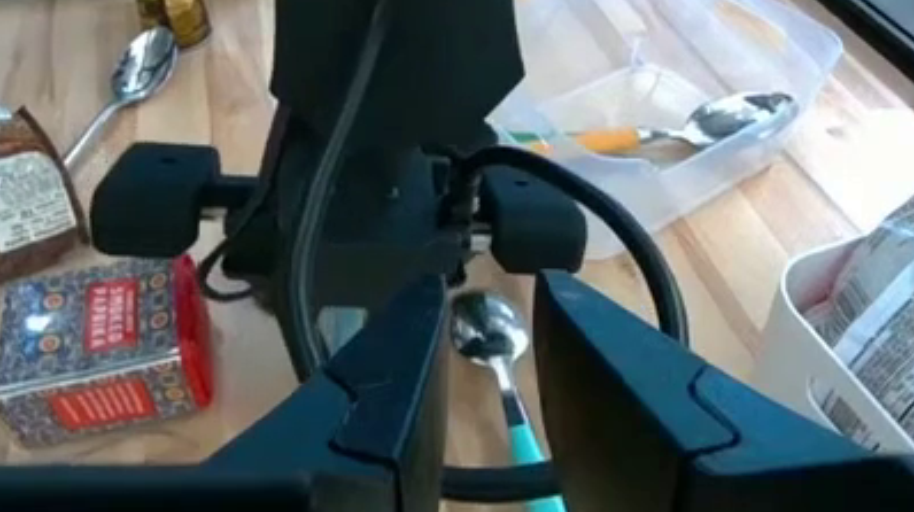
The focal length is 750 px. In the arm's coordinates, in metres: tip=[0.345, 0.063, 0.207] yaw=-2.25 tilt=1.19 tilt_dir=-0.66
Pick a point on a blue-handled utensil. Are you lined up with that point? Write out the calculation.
Blue-handled utensil: at (488, 324)
Going straight down, the gripper lands: below the picture
Error right in the picture ≈ 0.007 m
Error up in the picture ≈ 0.155 m
Picture right, in the arm's axes = (cos(yaw), sin(yaw)) = (cos(-2.25), sin(-2.25)) = (-0.628, -0.778)
Picture up, in the arm's axes = (-sin(yaw), cos(yaw)) = (0.778, -0.628)
Move = error right × picture right + error up × picture up = 0.007 × (-0.628, -0.778) + 0.155 × (0.778, -0.628) = (0.116, -0.103) m
Target = tip + move = (0.345, 0.063) + (0.116, -0.103) = (0.461, -0.040) m
Distance to move = √(0.116² + (-0.103)²) = 0.155 m
Lined up (within 0.02 m)? 0.155 ≥ 0.02, so no
